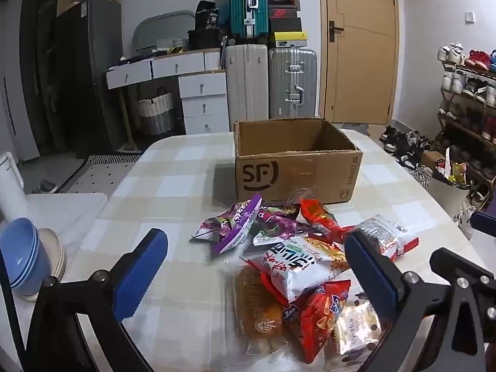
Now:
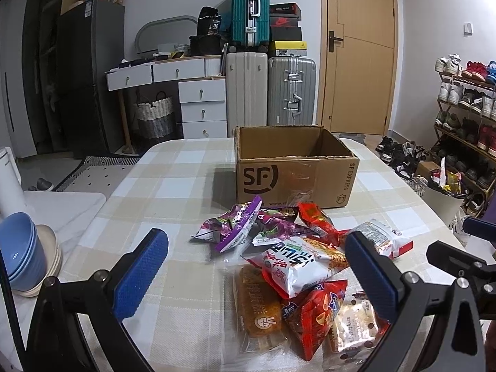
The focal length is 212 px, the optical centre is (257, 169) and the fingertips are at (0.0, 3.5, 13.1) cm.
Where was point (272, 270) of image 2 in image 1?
[271, 274]
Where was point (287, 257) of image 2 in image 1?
[286, 260]
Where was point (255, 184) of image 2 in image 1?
[255, 181]
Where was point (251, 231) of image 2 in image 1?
[252, 230]
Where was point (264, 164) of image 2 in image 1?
[263, 160]
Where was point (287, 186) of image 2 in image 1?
[287, 182]
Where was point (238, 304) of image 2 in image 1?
[238, 307]
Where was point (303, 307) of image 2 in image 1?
[303, 313]
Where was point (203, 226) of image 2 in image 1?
[202, 226]
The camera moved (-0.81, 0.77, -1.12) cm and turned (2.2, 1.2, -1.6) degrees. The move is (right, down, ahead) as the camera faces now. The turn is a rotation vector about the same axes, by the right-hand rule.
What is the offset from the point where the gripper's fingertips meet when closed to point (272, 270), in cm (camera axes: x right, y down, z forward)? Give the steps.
Same point in image 1: (271, 274)
Lens distortion: small
Without the rotation = (271, 274) rotated by (-2.2, -1.2, 1.6) degrees = (264, 285)
Shift in y = 285 − 270 = 15 px
Pixels from centre = 285 − 169 = 116 px
Depth = (focal length × move down − pixels from centre × move ahead) ÷ shift = (212 × 0.77 − 116 × (-1.12)) ÷ 15 = (163.24 − (-129.92)) ÷ 15 = 293.16 ÷ 15 = 19.5 cm
Right of the camera ≈ 1.5 cm
Down from the camera ≈ 10.2 cm
Offset = (right, down, depth) − fingertips = (1.5, 10.2, 19.5) − (0.0, 3.5, 13.1) = (1.5, 6.7, 6.4) cm
Would closing now pinch that exact spot? no
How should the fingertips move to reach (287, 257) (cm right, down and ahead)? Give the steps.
Same point in image 1: (286, 260)
Lens distortion: small
Without the rotation = (286, 260) rotated by (-2.2, -1.2, 1.6) degrees = (279, 270)
Shift in y = 270 − 257 = 13 px
Pixels from centre = 270 − 169 = 101 px
Depth = (focal length × move down − pixels from centre × move ahead) ÷ shift = (212 × 0.77 − 101 × (-1.12)) ÷ 13 = (163.24 − (-113.12)) ÷ 13 = 276.36 ÷ 13 = 21.3 cm
Right of the camera ≈ 3.2 cm
Down from the camera ≈ 9.5 cm
Offset = (right, down, depth) − fingertips = (3.2, 9.5, 21.3) − (0.0, 3.5, 13.1) = (3.2, 6.0, 8.2) cm
Would closing now pinch that exact spot? no
